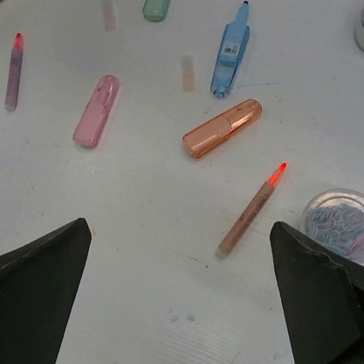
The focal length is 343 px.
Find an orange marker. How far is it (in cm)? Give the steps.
Pixel: (221, 129)
Endpoints: (185, 150), (258, 102)
Size in pixels = sqrt((258 - 185)^2 + (150 - 102)^2) = 87 px
Real size: about 8.6 cm
Depth = focal length * real size / size in pixels = 343 * 8.6 / 87 = 33.9 cm
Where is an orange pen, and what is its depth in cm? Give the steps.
Pixel: (251, 212)
Endpoints: (221, 255), (285, 162)
Size in pixels = sqrt((285 - 221)^2 + (255 - 162)^2) = 113 px
Real size: about 10.5 cm
Depth = focal length * real size / size in pixels = 343 * 10.5 / 113 = 31.9 cm
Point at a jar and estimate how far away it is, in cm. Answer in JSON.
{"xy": [342, 225], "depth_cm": 25.5}
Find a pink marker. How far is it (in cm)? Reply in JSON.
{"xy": [96, 111], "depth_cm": 36.9}
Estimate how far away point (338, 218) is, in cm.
25.7
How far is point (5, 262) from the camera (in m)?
0.094
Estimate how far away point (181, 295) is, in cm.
31.5
